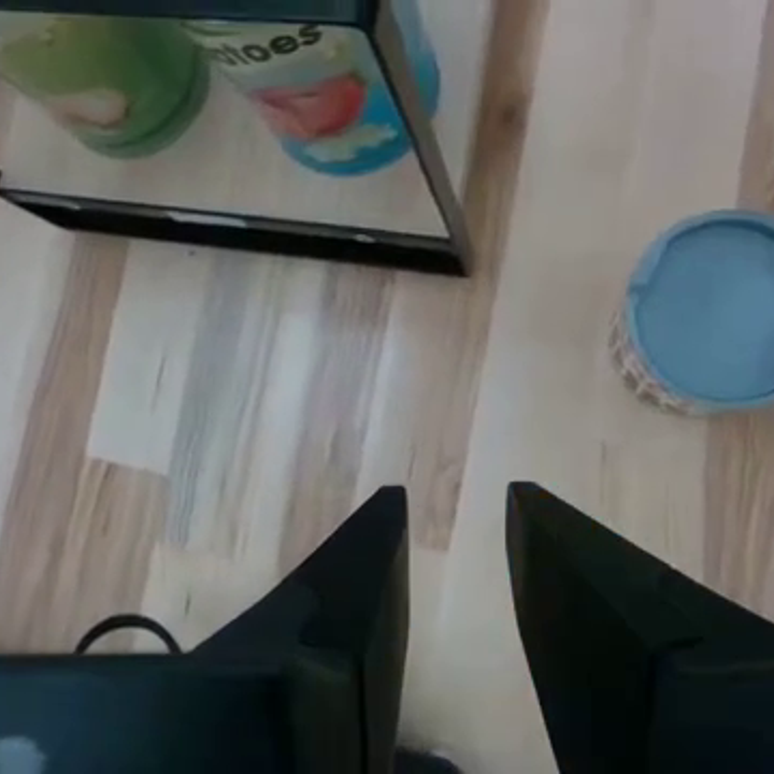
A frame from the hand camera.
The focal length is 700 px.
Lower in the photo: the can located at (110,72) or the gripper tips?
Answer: In the photo, the gripper tips appear lower than the can located at (110,72).
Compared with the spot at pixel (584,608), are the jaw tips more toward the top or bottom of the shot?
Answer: The jaw tips are nearer the top of the shot than the spot at pixel (584,608).
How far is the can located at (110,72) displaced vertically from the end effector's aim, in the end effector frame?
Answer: In the wrist view, the vertical jog that puts the tool tip in line with the can located at (110,72) is 0.078 metres up.
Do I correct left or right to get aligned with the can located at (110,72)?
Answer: Relative to the gripper, the can located at (110,72) is on the left.
